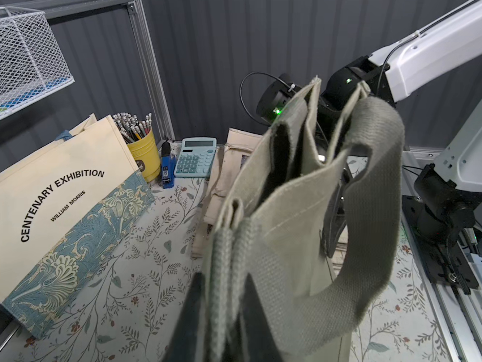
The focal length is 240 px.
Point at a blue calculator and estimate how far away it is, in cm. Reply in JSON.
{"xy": [197, 152], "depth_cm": 78.5}
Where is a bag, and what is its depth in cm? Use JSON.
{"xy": [24, 240], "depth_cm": 43.1}
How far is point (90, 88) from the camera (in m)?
0.620
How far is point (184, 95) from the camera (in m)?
0.859
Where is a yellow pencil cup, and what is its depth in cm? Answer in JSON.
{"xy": [144, 151], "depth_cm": 64.5}
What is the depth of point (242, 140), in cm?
74.4
